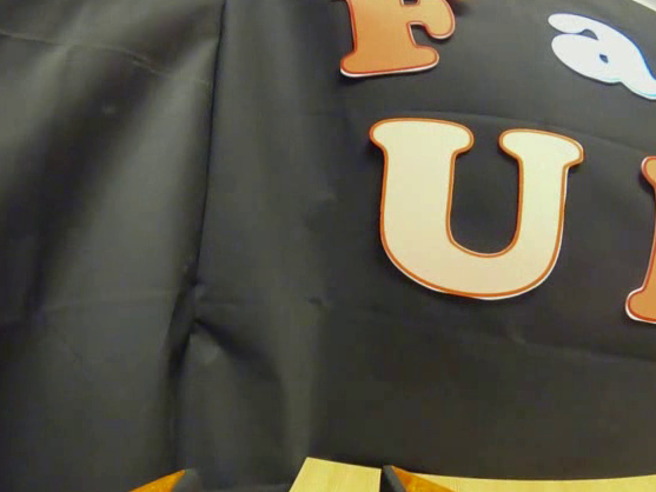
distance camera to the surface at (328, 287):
647 millimetres
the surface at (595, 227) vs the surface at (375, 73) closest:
the surface at (595, 227)
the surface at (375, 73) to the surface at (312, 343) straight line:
568 millimetres
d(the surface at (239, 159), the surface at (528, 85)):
514 millimetres
